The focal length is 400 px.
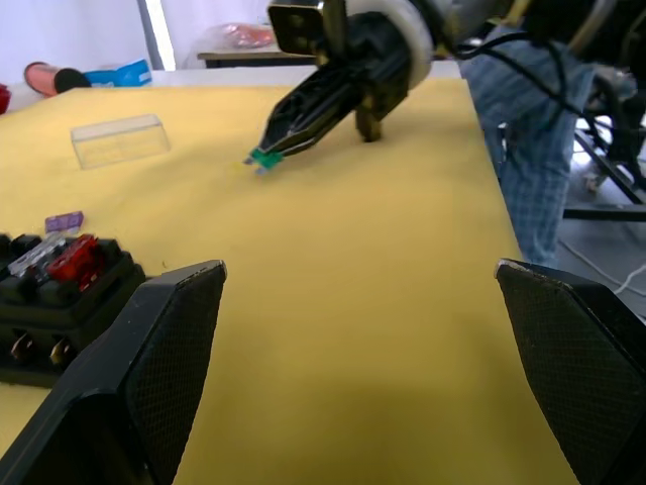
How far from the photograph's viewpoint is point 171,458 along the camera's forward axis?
0.067 m

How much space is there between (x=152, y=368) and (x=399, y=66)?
9.06 inches

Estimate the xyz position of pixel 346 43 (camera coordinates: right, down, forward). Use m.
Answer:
(0.015, -0.115, 0.236)

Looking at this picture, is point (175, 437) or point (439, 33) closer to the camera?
point (175, 437)

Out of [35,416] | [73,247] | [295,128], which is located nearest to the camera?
[35,416]

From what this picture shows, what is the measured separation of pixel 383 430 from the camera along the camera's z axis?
107 millimetres

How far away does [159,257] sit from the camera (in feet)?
0.636

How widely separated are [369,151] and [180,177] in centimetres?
13.4

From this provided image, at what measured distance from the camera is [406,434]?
0.345 feet

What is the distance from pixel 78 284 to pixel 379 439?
10.9 centimetres

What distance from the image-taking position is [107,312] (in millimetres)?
139

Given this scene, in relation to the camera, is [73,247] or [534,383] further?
[73,247]

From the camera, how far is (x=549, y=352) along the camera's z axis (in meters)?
0.079

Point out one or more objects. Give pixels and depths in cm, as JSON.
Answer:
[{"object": "red fuse", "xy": [72, 258], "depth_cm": 13.4}, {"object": "grey-white fuse", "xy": [38, 254], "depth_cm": 13.9}]

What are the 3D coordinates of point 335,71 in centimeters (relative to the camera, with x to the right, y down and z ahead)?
(0.9, -10.1, 24.2)

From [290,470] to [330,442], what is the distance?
13 millimetres

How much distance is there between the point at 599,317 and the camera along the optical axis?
6.7cm

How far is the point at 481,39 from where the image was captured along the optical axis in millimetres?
286
